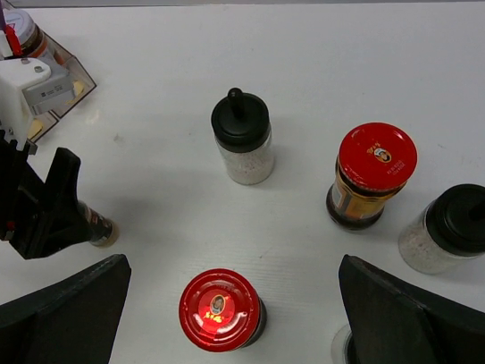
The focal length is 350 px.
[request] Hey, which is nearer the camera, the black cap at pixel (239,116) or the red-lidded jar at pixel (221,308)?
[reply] the red-lidded jar
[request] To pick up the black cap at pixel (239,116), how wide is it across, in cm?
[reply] 6.2 cm
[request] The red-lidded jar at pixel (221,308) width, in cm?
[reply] 6.4 cm
